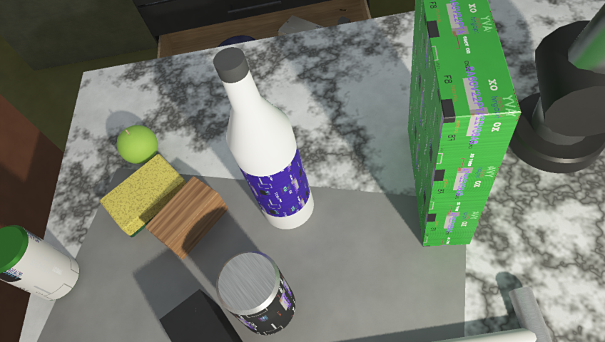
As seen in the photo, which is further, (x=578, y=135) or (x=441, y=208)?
(x=578, y=135)

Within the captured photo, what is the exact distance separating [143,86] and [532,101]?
0.667 m

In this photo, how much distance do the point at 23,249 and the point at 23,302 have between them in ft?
1.501

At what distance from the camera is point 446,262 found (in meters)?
0.596

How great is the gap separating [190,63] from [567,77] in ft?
2.071

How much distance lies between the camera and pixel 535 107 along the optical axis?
638 millimetres

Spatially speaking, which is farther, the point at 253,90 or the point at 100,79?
the point at 100,79

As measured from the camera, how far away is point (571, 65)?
527mm

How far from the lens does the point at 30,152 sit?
3.354ft

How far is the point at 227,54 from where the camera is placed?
16.83 inches

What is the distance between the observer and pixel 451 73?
0.400 meters

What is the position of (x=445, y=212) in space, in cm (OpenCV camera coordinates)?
(16.4, 4.8, 52.5)

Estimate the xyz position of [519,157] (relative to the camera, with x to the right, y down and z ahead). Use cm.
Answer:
(31.2, -1.9, 65.8)

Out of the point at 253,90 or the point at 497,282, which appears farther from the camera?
the point at 497,282

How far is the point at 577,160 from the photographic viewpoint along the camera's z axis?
606 mm

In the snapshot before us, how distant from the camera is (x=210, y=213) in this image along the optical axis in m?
0.658

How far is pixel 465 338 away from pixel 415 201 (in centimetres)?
19.4
